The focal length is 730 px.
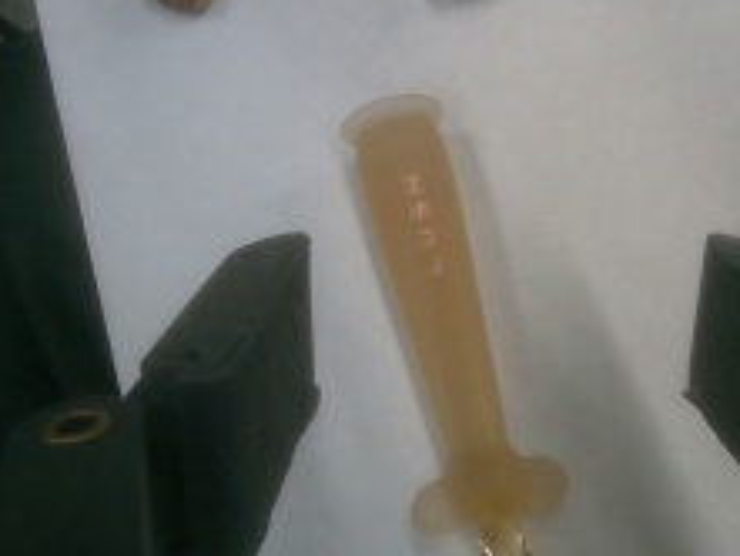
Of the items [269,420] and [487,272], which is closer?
[269,420]

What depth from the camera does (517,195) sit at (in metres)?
0.148

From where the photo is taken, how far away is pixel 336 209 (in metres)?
0.155

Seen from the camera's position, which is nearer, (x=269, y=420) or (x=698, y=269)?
(x=269, y=420)

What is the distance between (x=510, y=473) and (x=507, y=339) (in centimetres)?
2.6

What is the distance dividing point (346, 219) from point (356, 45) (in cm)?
4.2

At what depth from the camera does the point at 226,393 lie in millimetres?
70

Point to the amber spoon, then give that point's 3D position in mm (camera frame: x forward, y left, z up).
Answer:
[443,319], at (135, -14, -8)

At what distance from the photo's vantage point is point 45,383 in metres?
0.201

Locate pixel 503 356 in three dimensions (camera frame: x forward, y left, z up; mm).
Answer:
(140, -26, -15)

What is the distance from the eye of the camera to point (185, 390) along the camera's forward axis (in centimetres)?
7.0

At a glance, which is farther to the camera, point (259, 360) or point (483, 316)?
point (483, 316)

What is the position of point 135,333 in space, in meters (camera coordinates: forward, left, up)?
(0.157, 0.048, -0.011)

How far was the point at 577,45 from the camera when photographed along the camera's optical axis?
0.153 meters

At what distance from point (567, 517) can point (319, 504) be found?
46 millimetres

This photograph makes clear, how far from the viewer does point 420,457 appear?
0.138 metres

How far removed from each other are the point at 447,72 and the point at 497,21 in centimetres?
1.7

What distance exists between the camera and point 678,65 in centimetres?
14.7
